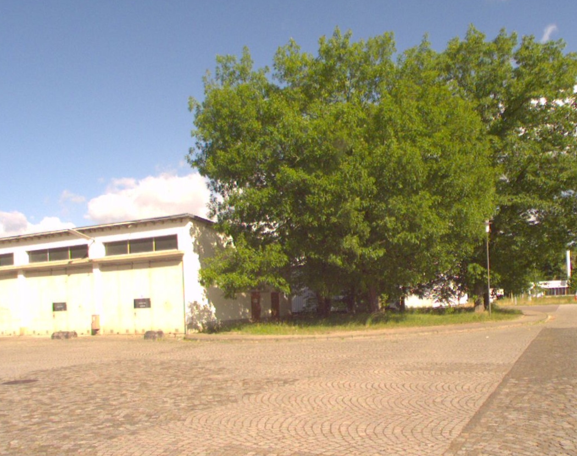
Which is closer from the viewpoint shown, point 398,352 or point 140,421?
point 140,421

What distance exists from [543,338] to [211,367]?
10.6 metres

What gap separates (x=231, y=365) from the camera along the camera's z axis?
42.1 ft

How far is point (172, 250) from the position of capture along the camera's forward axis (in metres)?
26.5

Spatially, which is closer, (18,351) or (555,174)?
(18,351)

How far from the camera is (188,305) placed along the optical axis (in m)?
25.6

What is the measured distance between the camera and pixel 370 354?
14.0 meters

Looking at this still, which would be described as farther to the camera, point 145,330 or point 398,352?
point 145,330

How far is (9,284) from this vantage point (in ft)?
106

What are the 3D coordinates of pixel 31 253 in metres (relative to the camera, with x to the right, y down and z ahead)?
(-14.64, 1.59, 31.93)

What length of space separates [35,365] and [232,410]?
1041 centimetres

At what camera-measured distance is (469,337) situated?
1821cm

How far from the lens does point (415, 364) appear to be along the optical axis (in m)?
11.3

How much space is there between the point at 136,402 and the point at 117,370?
5.04 metres

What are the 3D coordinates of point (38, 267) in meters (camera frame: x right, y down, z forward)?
(-13.59, 2.23, 30.42)

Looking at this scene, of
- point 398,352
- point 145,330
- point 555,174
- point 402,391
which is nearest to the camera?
point 402,391

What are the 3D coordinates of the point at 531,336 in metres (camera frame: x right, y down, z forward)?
(8.13, 3.56, 16.94)

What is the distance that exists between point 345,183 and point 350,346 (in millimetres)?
6454

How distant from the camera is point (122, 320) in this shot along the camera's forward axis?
27688mm

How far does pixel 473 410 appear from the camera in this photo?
6.38 meters

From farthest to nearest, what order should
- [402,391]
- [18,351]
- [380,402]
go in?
1. [18,351]
2. [402,391]
3. [380,402]

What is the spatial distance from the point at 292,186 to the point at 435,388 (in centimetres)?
1658

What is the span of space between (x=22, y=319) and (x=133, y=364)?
20453 mm
